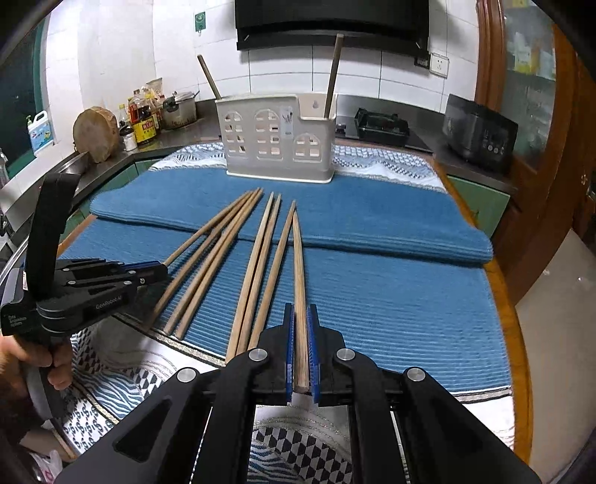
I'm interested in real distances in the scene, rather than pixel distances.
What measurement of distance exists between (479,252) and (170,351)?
0.344 meters

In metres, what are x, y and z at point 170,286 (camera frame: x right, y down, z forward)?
(-0.131, 0.034, 0.210)

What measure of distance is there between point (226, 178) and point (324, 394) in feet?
1.283

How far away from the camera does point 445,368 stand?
145 mm

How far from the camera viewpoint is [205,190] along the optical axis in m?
0.355

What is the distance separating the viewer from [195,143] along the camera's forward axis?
64.5cm

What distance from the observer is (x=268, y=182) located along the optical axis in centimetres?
36.1

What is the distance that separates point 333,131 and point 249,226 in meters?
0.188

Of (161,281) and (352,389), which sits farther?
(161,281)

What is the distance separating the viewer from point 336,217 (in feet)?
0.925

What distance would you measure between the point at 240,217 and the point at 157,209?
15.7 cm

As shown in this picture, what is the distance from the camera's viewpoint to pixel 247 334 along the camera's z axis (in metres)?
0.176

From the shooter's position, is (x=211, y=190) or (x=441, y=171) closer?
(x=211, y=190)

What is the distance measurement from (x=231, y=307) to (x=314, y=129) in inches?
10.28

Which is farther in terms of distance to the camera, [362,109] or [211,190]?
[362,109]

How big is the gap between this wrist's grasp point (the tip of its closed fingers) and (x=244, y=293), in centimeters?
8.8

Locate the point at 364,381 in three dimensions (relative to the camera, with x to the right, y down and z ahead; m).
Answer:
(0.020, 0.039, 0.060)

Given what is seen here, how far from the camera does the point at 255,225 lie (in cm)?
27.4

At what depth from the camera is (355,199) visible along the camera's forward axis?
1.046 feet

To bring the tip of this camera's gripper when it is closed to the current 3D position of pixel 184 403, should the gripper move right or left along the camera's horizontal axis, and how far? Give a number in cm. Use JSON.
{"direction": "left", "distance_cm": 3.3}

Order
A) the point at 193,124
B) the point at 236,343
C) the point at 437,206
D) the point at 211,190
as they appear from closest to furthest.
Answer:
1. the point at 236,343
2. the point at 437,206
3. the point at 211,190
4. the point at 193,124

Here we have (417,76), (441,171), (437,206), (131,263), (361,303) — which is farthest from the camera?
(417,76)

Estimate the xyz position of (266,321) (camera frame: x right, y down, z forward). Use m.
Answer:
(-0.026, 0.058, 0.191)

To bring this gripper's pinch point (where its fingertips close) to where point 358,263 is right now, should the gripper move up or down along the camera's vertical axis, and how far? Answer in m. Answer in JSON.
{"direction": "up", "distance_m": 0.026}

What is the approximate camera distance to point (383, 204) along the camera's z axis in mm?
310

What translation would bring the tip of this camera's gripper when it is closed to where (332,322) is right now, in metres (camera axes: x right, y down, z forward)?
(0.029, 0.023, 0.058)

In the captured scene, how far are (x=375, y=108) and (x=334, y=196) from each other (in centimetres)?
90.1
